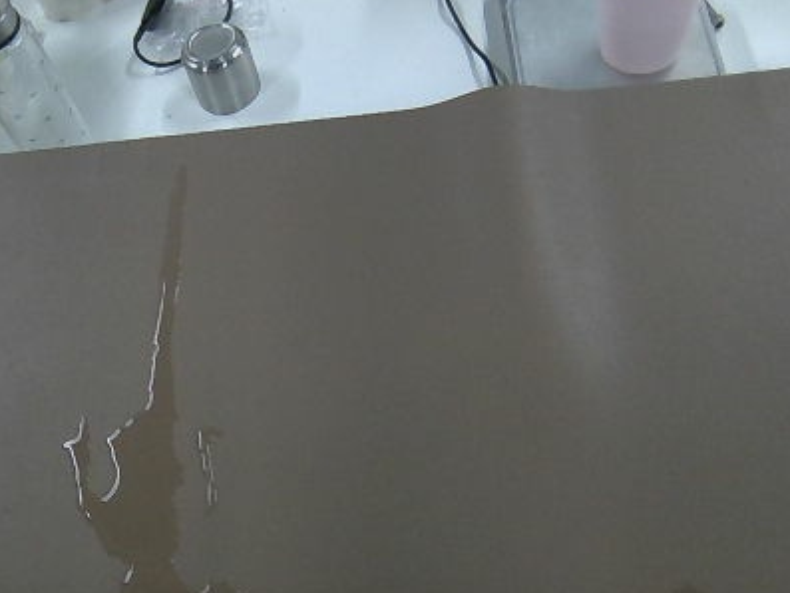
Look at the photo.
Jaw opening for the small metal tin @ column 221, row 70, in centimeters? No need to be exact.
Roughly 5 cm

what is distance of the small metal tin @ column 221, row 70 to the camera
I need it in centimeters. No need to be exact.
Roughly 75 cm

